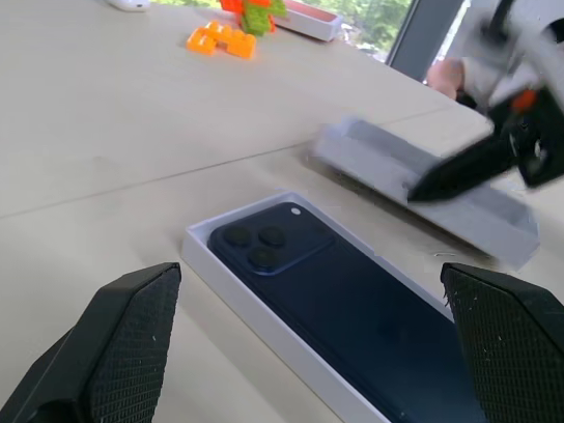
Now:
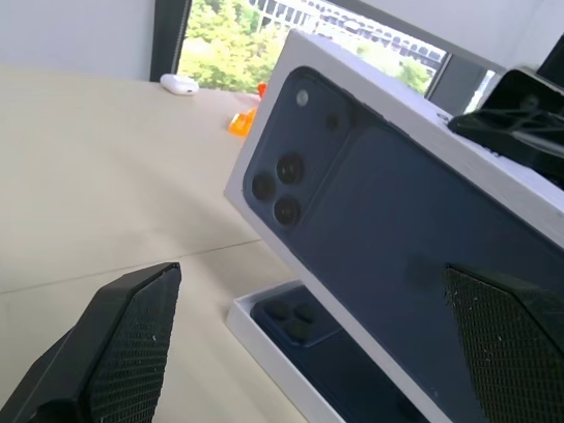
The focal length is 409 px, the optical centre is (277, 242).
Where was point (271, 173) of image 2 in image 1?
moved
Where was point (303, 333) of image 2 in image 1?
[268, 259]
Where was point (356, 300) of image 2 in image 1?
moved
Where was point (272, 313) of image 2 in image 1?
[231, 240]
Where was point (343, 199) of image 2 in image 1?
moved
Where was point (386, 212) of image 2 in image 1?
moved
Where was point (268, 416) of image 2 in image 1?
[229, 355]
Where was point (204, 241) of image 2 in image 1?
[156, 167]
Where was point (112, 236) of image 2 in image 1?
[42, 169]
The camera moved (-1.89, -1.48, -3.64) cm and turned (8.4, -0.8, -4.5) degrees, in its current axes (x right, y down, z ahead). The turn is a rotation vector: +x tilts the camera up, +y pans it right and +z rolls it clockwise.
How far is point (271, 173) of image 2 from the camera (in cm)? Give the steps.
Match in image 1: it moved, so can't triangulate
Depth ~ 20.1 cm
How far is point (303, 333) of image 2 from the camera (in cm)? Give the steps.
Match in image 1: (268, 259)
Lens distortion: small
Corrected for the turn = (268, 259) rotated by (-8.4, 0.8, 4.5) degrees = (270, 319)
Parallax in x = 270 - 303 = -33 px
Pixels from centre = 270 - 277 = -7 px
Depth = (focal length * move right - pixels from centre * move ahead) / parallax = (409 * (-1.89) - (-7) * (-3.64)) / (-33) = (-773.01 - 25.48) / (-33) = -798.49 / (-33) = 24.2 cm
